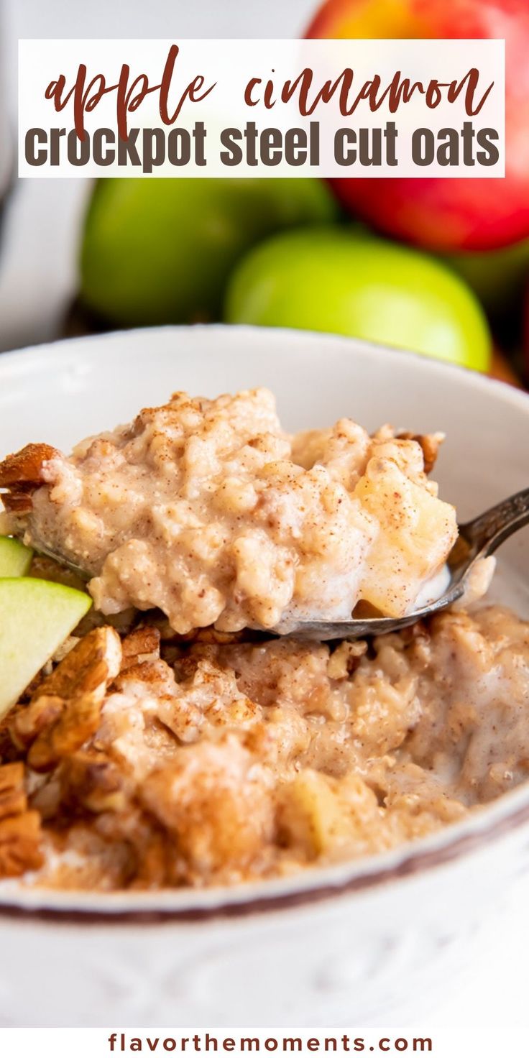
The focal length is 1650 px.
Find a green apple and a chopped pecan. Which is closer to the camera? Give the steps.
Green apple: at (360, 293), depth ≈ 44.6 cm
Chopped pecan: at (69, 701), depth ≈ 29.5 cm
Compare the depths: 29.5 < 44.6
Closer: chopped pecan
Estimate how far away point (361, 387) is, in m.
0.387
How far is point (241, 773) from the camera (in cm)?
28.6
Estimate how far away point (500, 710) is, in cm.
32.9
